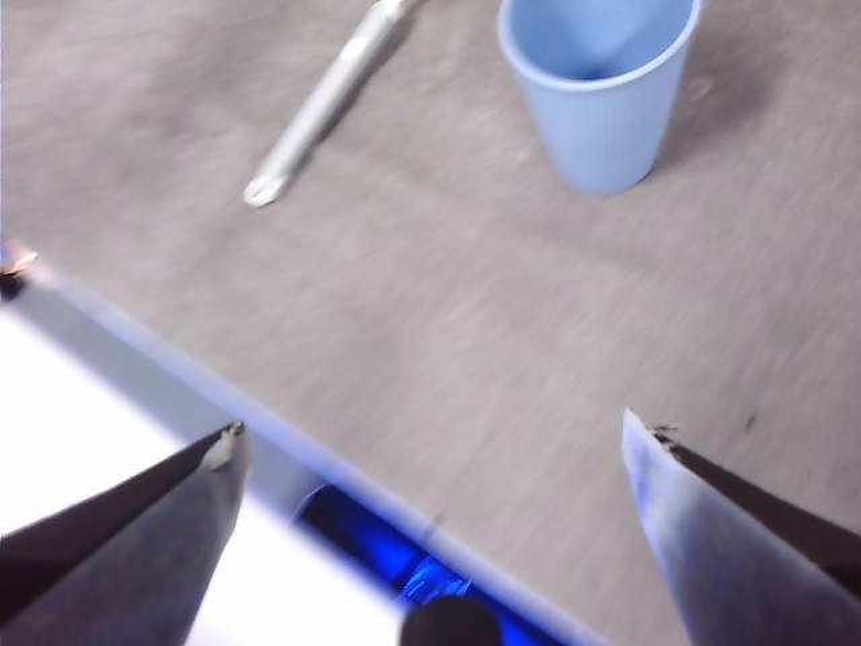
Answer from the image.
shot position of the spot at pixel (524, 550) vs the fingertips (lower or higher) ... lower
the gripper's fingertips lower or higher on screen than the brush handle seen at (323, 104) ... lower
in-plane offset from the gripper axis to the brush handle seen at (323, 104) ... 8 cm to the left, 6 cm up
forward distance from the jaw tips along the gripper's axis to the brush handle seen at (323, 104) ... 32 cm
